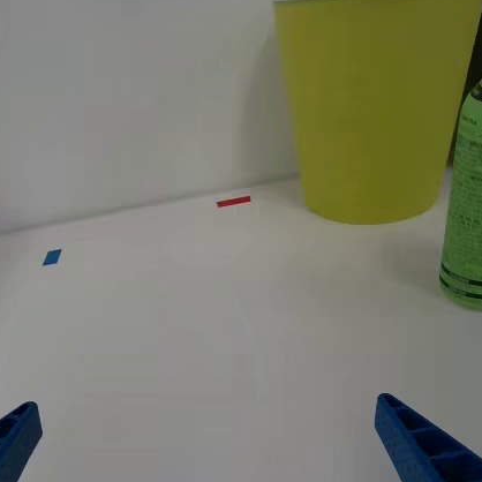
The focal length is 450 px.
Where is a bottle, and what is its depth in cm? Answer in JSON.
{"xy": [469, 200], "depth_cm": 32.0}
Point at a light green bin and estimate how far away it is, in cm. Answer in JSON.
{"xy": [376, 96], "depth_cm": 41.3}
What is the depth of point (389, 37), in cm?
37.8
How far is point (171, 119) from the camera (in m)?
0.585
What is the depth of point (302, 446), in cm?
27.6
